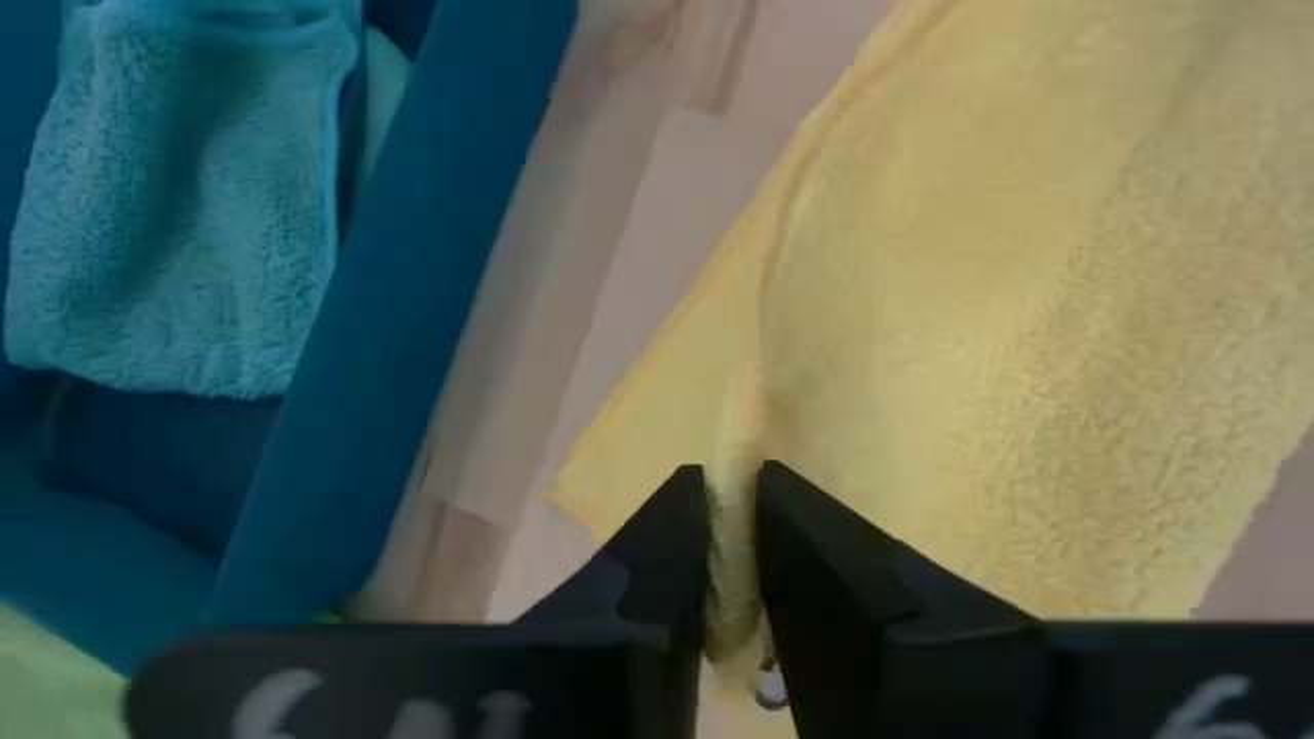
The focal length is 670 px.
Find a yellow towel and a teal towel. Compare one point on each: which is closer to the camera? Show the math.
Yellow towel: pixel (996, 310), depth: about 16.9 cm
Teal towel: pixel (175, 243), depth: about 23.8 cm
Comparison: 16.9 < 23.8
Answer: yellow towel
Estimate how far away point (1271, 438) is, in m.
0.158
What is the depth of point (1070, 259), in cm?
16.8
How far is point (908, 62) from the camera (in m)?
0.184
